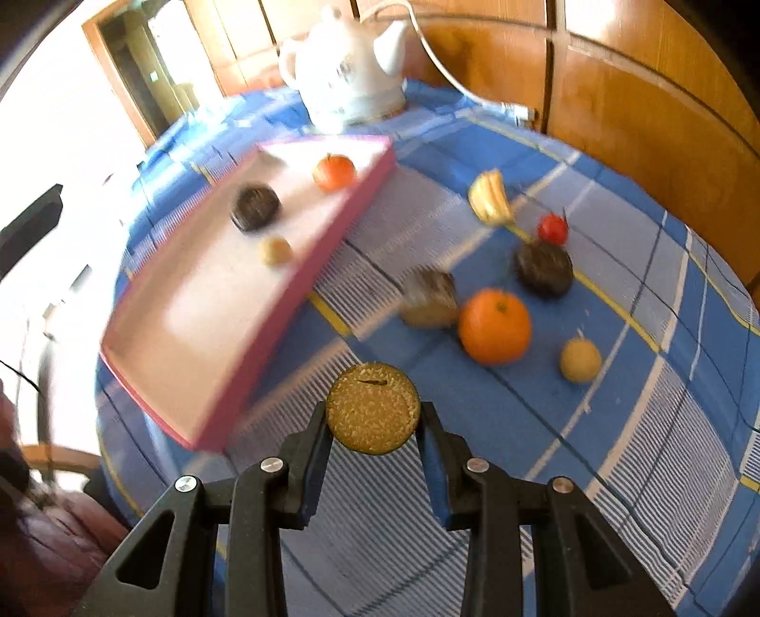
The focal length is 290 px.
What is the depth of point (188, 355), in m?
0.193
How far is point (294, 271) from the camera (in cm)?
17.2
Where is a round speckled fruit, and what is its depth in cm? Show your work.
Location: (373, 408)
Endpoints: (328, 394), (418, 422)
Apparent span = √((418 − 328)² + (422 − 394)²) = 94 px
Physical span ≈ 3.4 cm
Depth = focal length × physical span / apparent span = 290 × 3.4 / 94 = 10.5 cm
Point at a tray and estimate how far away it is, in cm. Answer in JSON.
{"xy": [304, 285], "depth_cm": 18.9}
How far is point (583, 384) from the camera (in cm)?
14.4
